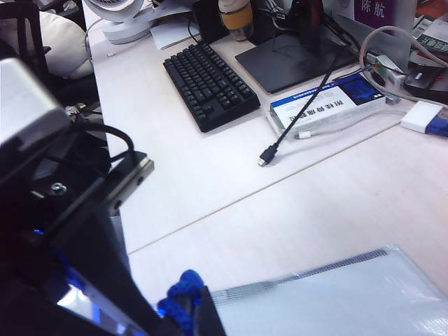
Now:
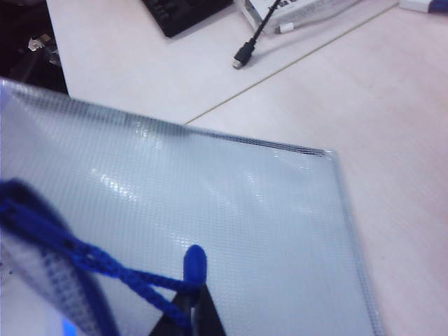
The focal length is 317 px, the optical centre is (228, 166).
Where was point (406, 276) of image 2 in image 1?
out of view
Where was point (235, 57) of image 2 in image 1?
[260, 157]
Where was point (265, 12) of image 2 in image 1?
[287, 122]
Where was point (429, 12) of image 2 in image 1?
[425, 133]
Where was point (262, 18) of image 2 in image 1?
[284, 126]
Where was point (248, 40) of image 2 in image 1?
[272, 144]
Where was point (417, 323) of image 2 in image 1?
out of view
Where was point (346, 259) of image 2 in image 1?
out of view
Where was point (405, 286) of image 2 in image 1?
out of view
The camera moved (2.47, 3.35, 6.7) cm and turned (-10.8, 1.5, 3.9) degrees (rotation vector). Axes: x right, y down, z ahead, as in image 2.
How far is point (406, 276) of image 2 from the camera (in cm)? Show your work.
In image 1: out of view, so can't triangulate
Depth by eye ≈ 26.1 cm
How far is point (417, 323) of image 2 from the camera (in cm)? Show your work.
In image 1: out of view, so can't triangulate
Depth by eye ≈ 24.3 cm
